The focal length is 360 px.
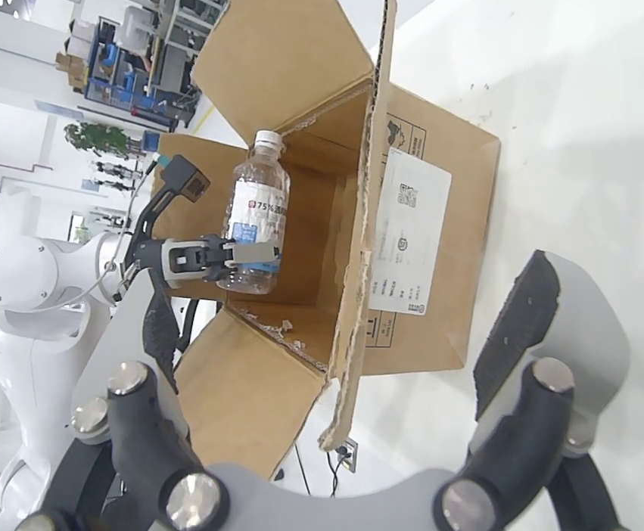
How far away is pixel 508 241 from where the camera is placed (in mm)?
332

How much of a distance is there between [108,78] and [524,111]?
6507 millimetres

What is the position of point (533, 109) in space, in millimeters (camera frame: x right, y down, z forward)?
(195, -145, 321)

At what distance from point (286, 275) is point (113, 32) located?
6421mm

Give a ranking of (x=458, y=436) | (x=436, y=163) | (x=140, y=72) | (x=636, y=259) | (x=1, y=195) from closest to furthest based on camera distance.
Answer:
(x=636, y=259) < (x=436, y=163) < (x=458, y=436) < (x=140, y=72) < (x=1, y=195)

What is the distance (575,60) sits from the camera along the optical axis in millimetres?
291

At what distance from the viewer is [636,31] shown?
25.0 cm

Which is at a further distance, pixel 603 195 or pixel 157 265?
pixel 157 265

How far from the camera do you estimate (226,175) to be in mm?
506

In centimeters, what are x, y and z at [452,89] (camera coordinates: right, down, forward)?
(14.9, -20.4, 40.9)

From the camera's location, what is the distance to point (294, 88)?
35.0 centimetres

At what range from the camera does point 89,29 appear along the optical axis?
5.135 meters

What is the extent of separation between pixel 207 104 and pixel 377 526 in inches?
203.03

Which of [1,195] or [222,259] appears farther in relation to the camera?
[1,195]

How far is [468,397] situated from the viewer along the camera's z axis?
0.349 meters

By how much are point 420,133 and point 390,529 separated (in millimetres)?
286

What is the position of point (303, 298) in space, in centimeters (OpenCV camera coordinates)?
(-3.6, 5.6, 59.0)

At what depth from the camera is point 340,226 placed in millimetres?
585

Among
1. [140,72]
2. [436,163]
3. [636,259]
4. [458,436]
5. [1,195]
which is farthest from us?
[1,195]

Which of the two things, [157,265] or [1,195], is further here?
[1,195]

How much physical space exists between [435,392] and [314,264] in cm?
28.5

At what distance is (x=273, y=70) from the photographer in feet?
1.146

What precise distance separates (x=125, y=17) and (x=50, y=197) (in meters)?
3.531
